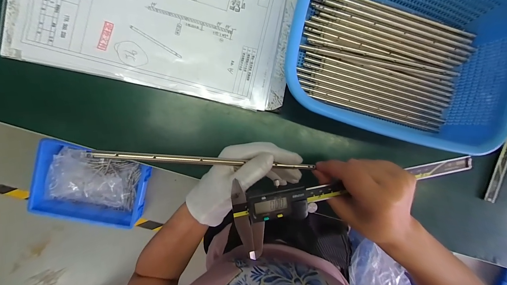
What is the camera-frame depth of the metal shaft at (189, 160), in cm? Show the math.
Edges: (90, 153), (315, 167)
Physical size across the view: about 23.8 cm
Size in pixels = sqrt((315 - 90)^2 + (167 - 153)^2) = 225 px
Focal length: about 210 px
Depth = focal length * physical size / size in pixels = 210 * 23.8 / 225 = 22.2 cm
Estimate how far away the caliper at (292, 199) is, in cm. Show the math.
Edges: (231, 192), (471, 168)
Physical size across the view: about 26.3 cm
Size in pixels = sqrt((471 - 231)^2 + (192 - 168)^2) = 241 px
Depth = focal length * physical size / size in pixels = 210 * 26.3 / 241 = 22.9 cm
